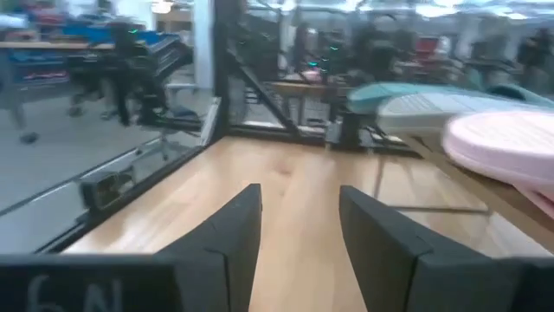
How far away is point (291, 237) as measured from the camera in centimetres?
38.7

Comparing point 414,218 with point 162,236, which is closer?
point 162,236

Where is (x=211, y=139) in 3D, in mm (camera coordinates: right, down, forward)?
(-169, -45, 748)

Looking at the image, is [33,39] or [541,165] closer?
[541,165]

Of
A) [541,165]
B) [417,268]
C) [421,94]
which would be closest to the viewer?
[417,268]

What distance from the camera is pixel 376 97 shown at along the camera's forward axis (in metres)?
0.31

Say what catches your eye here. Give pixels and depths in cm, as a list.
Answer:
- pink slide (511, 142): 15.9 cm

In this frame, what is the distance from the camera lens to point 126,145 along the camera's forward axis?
293.1 cm

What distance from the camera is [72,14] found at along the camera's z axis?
3262 mm

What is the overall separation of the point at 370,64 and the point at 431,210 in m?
0.29

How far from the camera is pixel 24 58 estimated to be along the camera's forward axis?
10.369 ft

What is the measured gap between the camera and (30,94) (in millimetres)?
3226

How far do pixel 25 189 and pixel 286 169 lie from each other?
2.29 metres

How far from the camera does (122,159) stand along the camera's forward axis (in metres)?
2.60

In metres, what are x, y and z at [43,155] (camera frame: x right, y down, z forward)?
(-2.134, -0.006, 2.574)

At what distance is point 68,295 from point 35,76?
434.3cm

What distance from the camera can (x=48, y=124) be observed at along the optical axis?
11.365 feet

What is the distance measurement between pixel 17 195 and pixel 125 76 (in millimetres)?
1877
